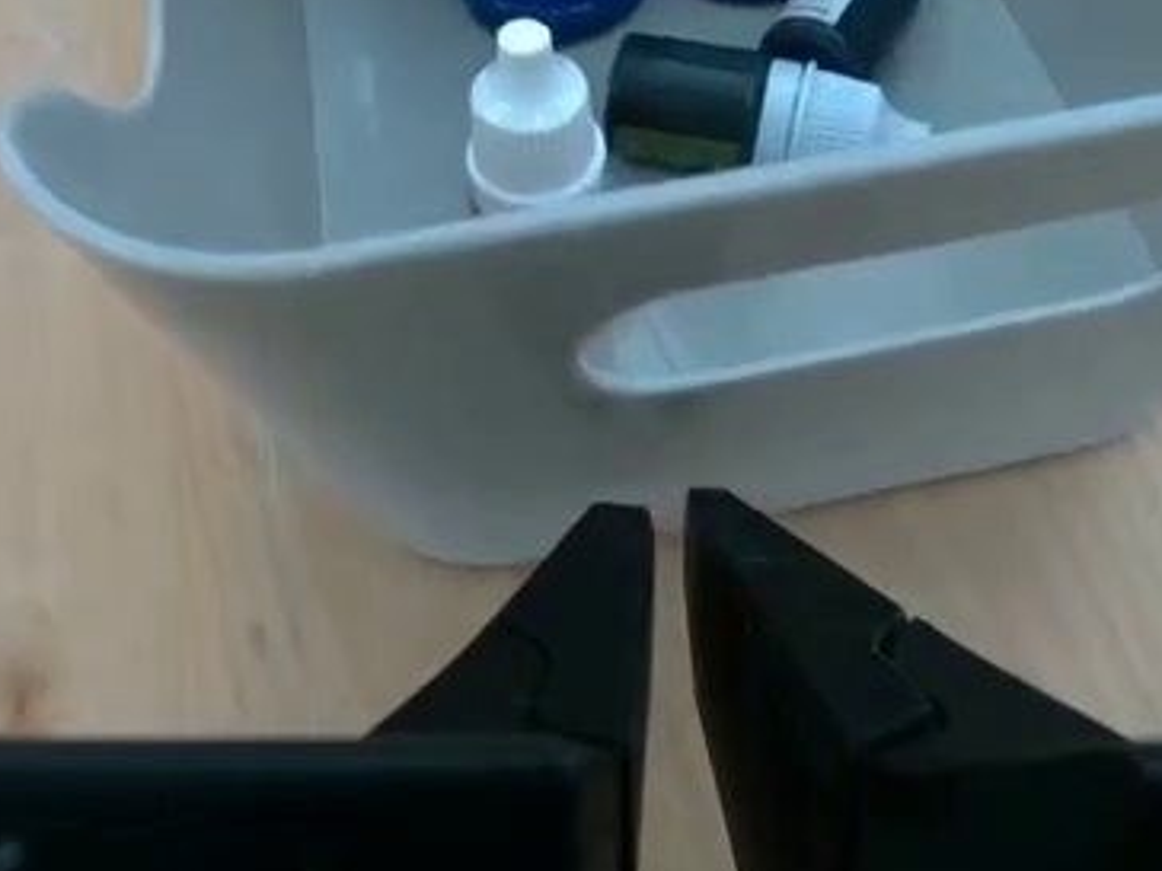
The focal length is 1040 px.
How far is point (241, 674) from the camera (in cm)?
13.5
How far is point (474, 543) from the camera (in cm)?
12.9
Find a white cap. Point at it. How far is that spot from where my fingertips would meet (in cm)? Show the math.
Where the fingertips would meet: at (667, 528), depth ≈ 10.9 cm
White cap: at (537, 138), depth ≈ 12.4 cm
Forward = object depth - fingertip depth = 12.4 - 10.9 = 1.5 cm
Right of the fingertips ≈ -1.4 cm
Down from the fingertips ≈ -4.4 cm
Straight-line distance = √(forward² + right² + down²) = √(1.5² + (-1.4)² + (-4.4)²) = 4.9 cm
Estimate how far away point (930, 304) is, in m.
0.153
